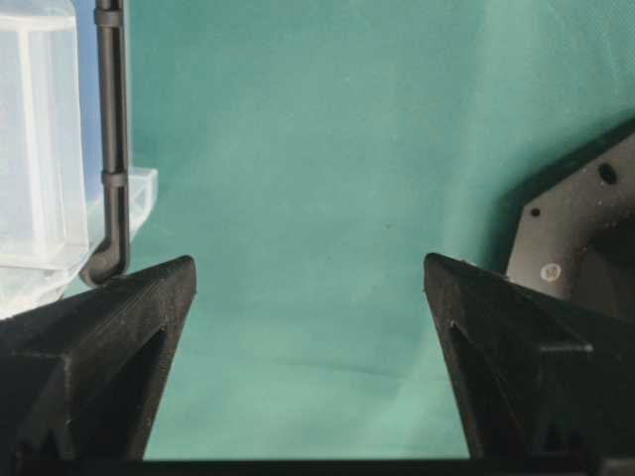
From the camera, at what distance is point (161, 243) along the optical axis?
0.372 m

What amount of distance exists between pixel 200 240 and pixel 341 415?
0.150m

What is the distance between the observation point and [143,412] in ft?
0.422

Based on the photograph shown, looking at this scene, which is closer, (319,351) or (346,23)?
(346,23)

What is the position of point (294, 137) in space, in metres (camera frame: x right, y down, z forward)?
(-0.010, -0.058, 0.345)

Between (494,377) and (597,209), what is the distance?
9.36 inches

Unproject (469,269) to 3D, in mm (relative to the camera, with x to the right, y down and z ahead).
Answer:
(33, 5, 135)

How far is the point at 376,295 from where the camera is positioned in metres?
0.384

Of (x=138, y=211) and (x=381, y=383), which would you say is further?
(x=381, y=383)

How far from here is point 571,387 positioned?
0.282 ft

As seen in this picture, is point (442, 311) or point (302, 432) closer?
point (442, 311)

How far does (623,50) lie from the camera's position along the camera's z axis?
1.057 feet

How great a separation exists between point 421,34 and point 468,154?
0.068 meters

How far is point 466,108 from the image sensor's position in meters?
0.337

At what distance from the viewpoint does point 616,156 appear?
31.6 centimetres

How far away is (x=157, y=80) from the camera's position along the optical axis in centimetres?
33.4

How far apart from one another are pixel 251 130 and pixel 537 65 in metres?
0.150
